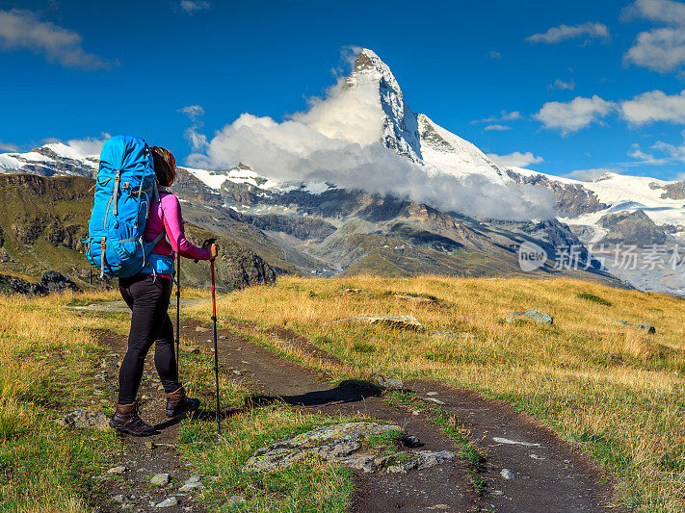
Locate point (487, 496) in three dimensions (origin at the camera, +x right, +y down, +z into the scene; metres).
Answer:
(1.62, 2.68, 5.46)

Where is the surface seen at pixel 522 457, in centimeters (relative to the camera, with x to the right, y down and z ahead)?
(255, 286, 691)

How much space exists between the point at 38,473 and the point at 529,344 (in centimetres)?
1586

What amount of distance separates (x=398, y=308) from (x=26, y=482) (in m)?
17.9

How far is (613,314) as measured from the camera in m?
30.3

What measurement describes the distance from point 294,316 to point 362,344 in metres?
4.29

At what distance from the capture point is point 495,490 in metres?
5.64

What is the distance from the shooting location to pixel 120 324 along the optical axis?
1682 centimetres

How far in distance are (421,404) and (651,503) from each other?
467 cm

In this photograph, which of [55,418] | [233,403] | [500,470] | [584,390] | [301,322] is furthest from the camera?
[301,322]

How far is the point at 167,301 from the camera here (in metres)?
7.59

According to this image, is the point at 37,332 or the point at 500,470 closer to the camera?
the point at 500,470

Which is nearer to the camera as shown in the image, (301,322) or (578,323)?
(301,322)

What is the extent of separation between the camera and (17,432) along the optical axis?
6.75 metres

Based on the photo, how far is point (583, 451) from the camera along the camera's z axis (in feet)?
23.6

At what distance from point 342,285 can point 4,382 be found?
20.9m

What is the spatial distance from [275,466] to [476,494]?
7.86 ft

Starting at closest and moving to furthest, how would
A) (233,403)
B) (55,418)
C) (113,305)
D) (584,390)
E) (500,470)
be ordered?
(500,470) < (55,418) < (233,403) < (584,390) < (113,305)

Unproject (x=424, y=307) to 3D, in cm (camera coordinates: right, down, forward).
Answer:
(380, 238, 2265)

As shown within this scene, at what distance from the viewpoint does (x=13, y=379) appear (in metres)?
8.03

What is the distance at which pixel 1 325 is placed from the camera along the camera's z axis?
13.5 m

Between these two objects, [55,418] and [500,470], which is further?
[55,418]

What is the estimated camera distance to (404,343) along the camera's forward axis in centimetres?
1628
